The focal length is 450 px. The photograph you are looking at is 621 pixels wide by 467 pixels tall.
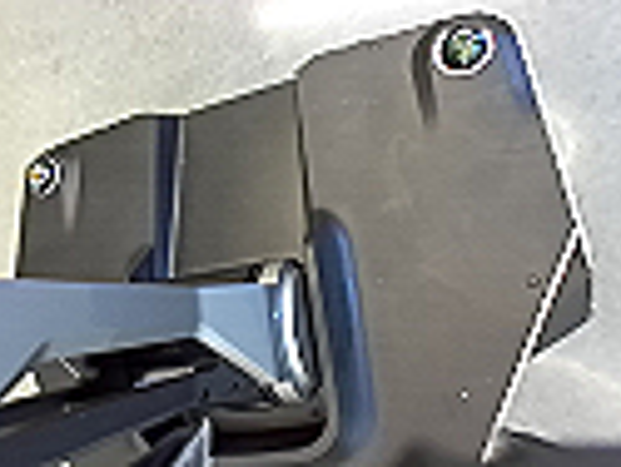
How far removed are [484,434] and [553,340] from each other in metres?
0.129

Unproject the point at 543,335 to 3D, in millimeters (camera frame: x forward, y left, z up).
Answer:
(409, -208, -91)

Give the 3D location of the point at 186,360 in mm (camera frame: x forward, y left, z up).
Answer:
(319, 89, -91)

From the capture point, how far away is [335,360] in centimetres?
39.0

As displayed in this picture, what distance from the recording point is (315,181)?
460 millimetres

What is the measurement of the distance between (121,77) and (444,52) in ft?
2.361

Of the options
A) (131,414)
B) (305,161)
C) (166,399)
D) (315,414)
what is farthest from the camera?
(305,161)

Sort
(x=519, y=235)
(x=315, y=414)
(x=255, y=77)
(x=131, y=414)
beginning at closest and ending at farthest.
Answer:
(x=131, y=414) < (x=519, y=235) < (x=315, y=414) < (x=255, y=77)

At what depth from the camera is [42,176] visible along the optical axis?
0.586m

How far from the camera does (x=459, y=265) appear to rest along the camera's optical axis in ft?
1.308

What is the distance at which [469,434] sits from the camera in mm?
363

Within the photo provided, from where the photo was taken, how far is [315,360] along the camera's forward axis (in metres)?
0.380

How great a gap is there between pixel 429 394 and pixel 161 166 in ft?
1.319

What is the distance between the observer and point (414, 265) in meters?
0.409

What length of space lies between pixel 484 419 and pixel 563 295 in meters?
0.125

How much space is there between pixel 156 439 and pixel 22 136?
846 millimetres

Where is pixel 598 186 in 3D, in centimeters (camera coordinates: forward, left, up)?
(64.4, -40.2, 6.6)

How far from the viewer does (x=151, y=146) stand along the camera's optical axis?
0.558 metres

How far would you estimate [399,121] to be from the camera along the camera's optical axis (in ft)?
1.472

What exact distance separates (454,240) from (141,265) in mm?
341

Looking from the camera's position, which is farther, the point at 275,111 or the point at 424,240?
the point at 275,111
